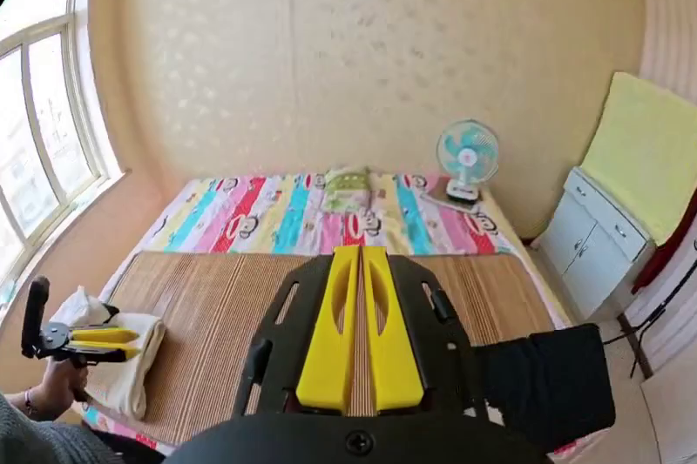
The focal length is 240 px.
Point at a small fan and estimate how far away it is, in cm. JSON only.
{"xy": [468, 151], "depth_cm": 119.5}
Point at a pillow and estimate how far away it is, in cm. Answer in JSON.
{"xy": [346, 190], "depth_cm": 139.3}
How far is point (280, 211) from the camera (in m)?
1.316
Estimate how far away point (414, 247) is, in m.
1.125
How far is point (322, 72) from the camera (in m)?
1.170
